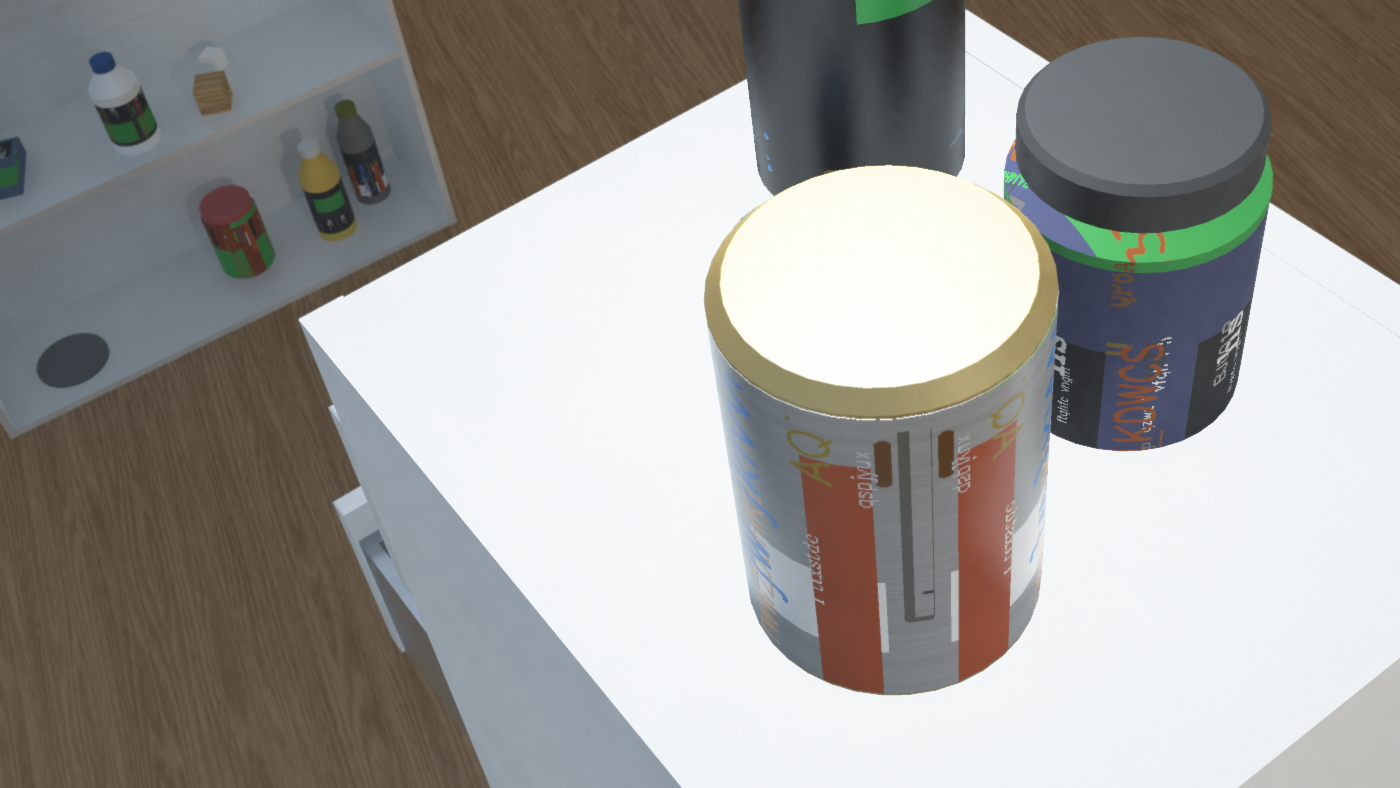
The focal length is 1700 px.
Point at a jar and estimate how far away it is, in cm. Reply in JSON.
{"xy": [1144, 231], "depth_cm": 39.3}
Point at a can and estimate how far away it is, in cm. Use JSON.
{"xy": [887, 421], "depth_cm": 33.4}
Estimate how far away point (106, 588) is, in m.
2.171
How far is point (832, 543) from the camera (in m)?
0.368
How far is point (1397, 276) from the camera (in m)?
2.279
